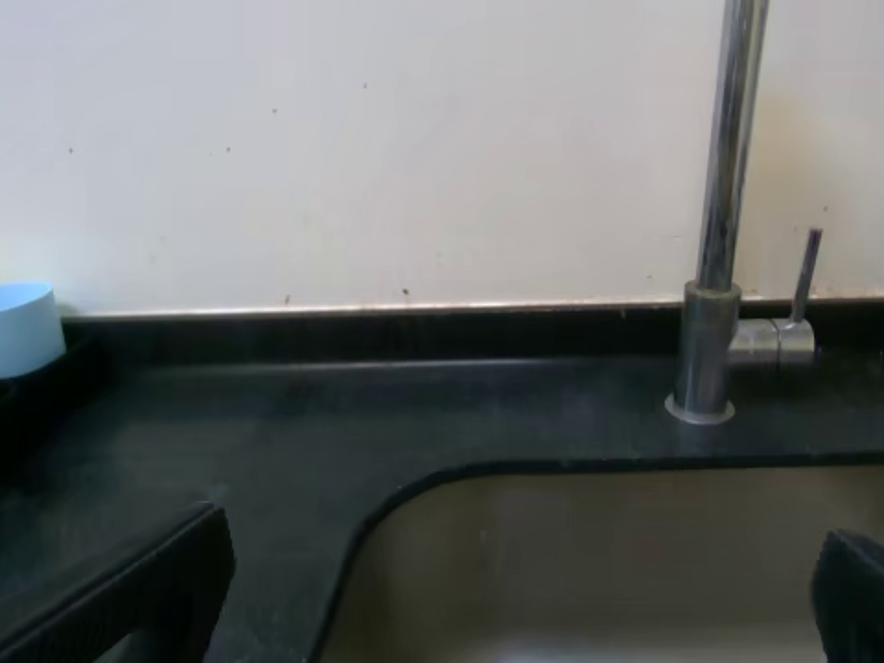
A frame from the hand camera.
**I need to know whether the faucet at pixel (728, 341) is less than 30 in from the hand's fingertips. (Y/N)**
Y

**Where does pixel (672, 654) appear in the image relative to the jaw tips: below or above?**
below

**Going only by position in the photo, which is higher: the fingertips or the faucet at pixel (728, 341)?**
the faucet at pixel (728, 341)

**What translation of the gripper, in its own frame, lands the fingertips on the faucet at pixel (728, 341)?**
right: 5.1 in, down: 4.5 in and forward: 11.0 in

